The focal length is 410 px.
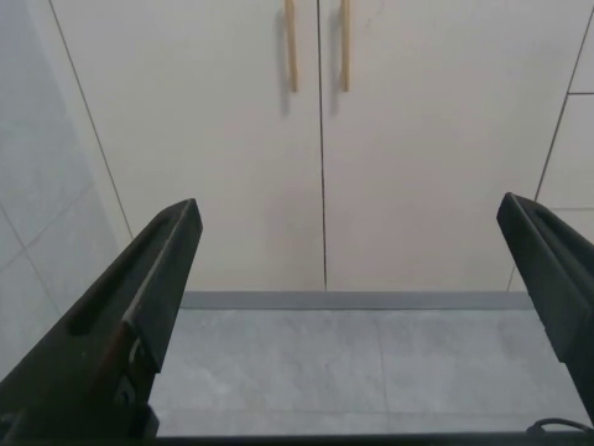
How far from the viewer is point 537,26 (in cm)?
58.7

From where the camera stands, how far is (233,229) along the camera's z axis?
85.3cm

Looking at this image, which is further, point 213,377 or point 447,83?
point 213,377

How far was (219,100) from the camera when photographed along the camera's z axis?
0.695m

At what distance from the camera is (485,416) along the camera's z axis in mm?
776

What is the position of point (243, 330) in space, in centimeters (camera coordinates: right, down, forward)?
(-13.3, 26.7, 100.5)

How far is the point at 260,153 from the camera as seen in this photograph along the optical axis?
746 mm

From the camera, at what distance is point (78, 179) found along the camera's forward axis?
0.759m

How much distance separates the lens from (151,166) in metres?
0.778

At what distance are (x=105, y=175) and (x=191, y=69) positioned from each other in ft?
0.924

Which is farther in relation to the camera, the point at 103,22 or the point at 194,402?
the point at 194,402

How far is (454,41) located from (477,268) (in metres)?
0.488

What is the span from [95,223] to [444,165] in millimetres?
683

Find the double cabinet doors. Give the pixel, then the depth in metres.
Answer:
(317, 136), 0.720 metres

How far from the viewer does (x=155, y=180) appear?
796 millimetres

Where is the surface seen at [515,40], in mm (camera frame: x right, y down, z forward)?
(340, -285, 600)

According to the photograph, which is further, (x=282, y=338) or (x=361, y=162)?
(x=282, y=338)

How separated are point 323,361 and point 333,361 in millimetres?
23
